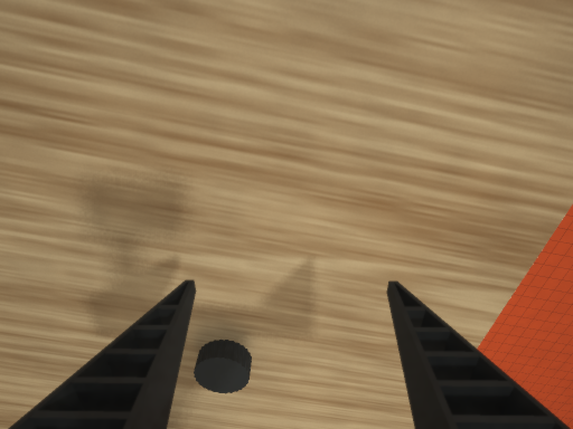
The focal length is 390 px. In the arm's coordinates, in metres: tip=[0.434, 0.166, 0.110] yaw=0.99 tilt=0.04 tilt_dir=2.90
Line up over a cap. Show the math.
Cap: pixel (223, 366)
Where the gripper would land: (293, 199)
Gap right in the picture ≈ -0.044 m
Gap up in the picture ≈ -0.114 m
Picture right, in the arm's axes = (cos(yaw), sin(yaw)) = (cos(0.99), sin(0.99)) = (0.549, 0.836)
Picture up, in the arm's axes = (-sin(yaw), cos(yaw)) = (-0.836, 0.549)
Move = gap right × picture right + gap up × picture up = -0.044 × (0.549, 0.836) + (-0.114) × (-0.836, 0.549) = (0.071, -0.099) m
New position = tip + move = (0.434, 0.166) + (0.071, -0.099) = (0.505, 0.067) m
Length of the move = √(0.071² + (-0.099)²) = 0.122 m
Lined up to begin with (within 0.02 m)? 0.122 ≥ 0.02, so no
